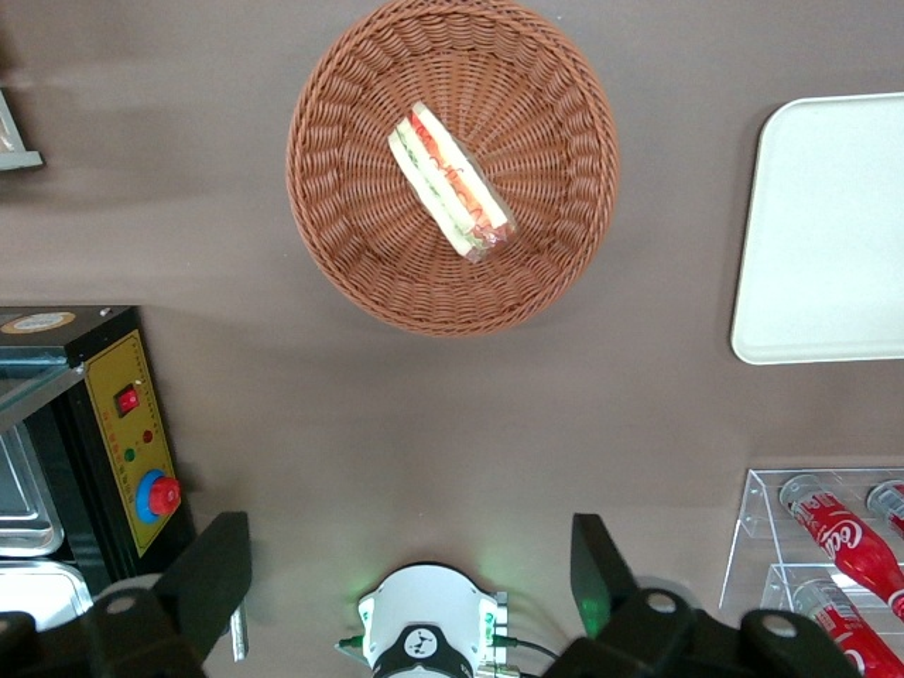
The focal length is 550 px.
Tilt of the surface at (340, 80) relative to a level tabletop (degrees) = 62
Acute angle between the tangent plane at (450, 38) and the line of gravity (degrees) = 29
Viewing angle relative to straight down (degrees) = 22
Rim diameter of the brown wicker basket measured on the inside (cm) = 27.3
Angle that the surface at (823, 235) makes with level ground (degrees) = 0
